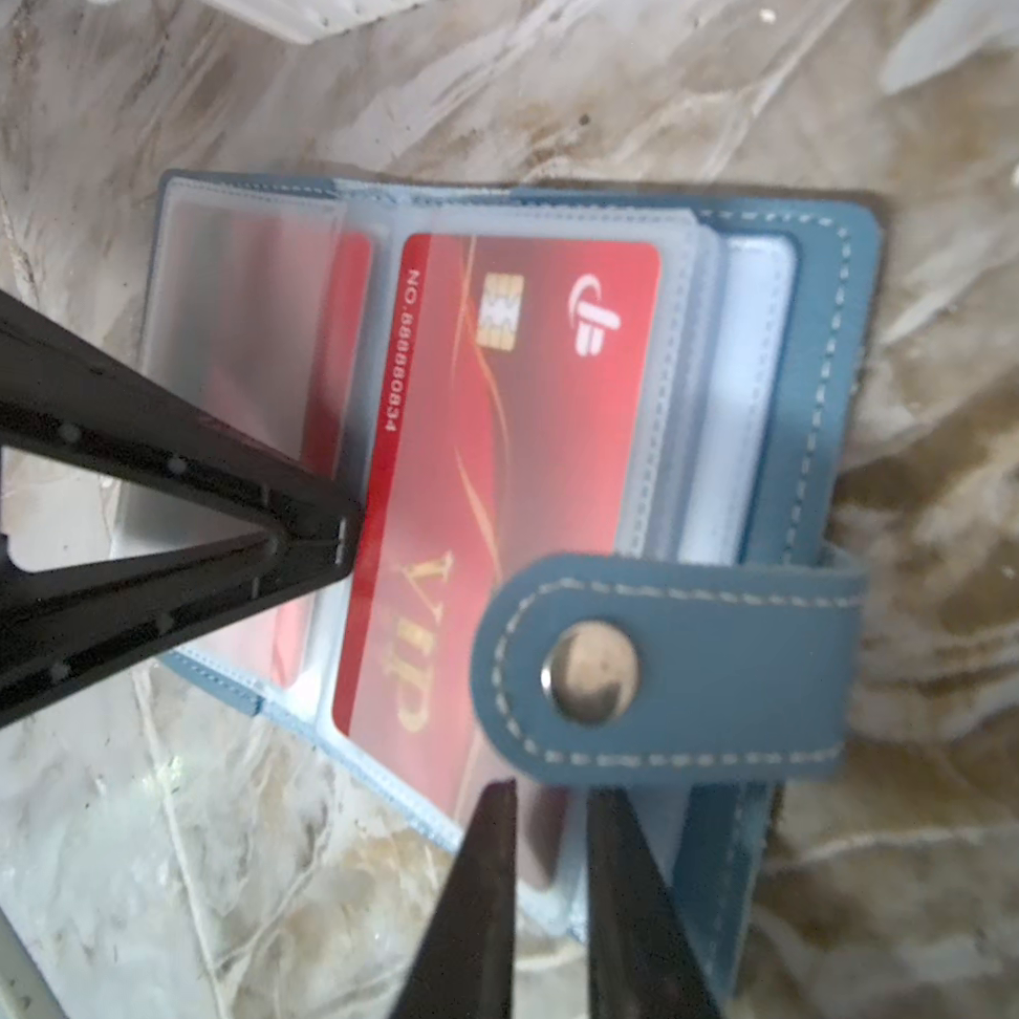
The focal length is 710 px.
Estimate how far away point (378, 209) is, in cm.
13.1
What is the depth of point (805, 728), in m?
0.077
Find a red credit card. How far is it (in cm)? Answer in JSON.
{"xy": [520, 319], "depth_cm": 10.8}
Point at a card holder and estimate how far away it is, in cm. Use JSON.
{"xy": [744, 637], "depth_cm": 7.4}
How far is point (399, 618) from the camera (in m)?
0.122
